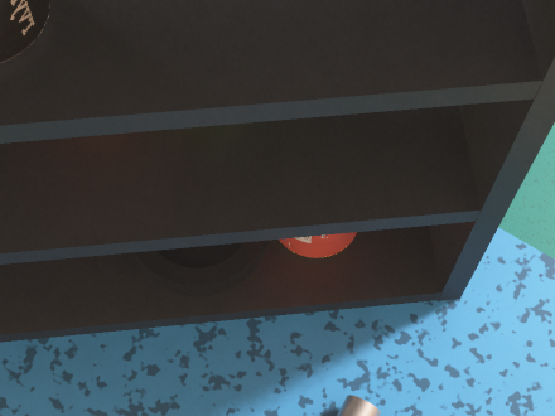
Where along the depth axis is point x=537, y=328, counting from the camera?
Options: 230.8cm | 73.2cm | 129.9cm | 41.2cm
73.2cm
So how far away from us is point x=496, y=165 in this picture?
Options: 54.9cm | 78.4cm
54.9cm
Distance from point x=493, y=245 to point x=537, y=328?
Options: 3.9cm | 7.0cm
7.0cm
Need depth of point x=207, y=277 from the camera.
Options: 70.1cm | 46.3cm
70.1cm
